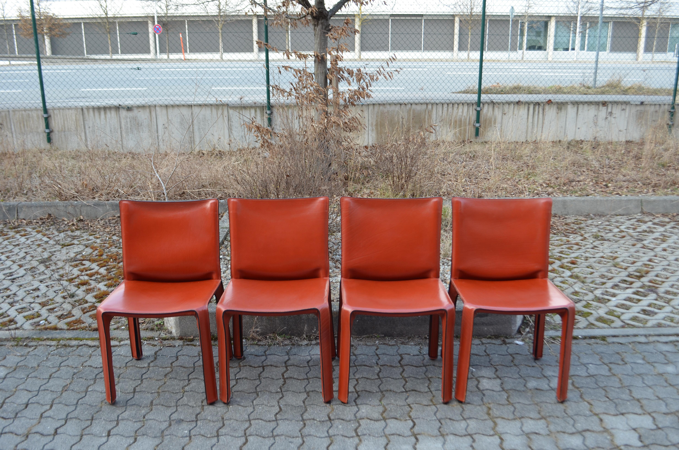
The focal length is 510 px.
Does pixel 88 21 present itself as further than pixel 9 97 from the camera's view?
Yes

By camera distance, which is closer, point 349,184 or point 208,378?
point 208,378

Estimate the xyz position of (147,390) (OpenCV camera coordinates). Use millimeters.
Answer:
(-1090, 937, 2916)

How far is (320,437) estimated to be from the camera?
8.29ft

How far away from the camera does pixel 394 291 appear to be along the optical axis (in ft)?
9.80

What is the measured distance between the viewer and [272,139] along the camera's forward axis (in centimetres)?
635

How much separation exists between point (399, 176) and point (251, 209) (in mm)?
2619

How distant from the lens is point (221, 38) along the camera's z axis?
1169 centimetres

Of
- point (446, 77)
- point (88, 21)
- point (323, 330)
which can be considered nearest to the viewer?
point (323, 330)

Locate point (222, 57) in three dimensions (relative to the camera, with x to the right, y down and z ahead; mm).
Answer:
(-2844, -4072, 12500)

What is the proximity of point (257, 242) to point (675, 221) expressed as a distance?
4966 mm

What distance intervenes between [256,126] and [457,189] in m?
2.43

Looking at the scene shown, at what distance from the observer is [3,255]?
4805mm

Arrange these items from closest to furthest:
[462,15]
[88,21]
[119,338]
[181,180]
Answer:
1. [119,338]
2. [181,180]
3. [462,15]
4. [88,21]

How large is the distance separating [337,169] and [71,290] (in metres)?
2.80

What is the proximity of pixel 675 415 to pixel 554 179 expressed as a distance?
460cm

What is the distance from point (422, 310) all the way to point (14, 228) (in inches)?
191

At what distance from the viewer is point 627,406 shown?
2.72 meters

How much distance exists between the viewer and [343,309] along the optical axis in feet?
8.97

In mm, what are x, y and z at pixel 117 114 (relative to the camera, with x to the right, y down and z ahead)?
(-3492, -1745, 8109)

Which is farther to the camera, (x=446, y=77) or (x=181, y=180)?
(x=446, y=77)

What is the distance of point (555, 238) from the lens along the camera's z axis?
5.24 meters

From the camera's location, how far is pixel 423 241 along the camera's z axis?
3.14m
